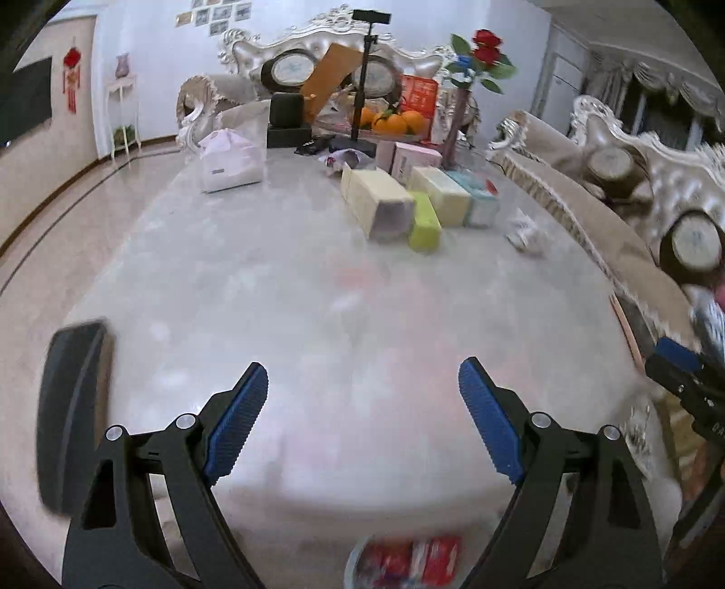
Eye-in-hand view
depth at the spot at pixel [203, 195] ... 33 centimeters
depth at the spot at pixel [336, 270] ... 25 centimeters
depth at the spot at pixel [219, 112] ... 114 centimeters
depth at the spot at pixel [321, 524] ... 11 centimeters
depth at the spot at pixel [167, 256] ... 23 centimeters
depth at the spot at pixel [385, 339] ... 20 centimeters
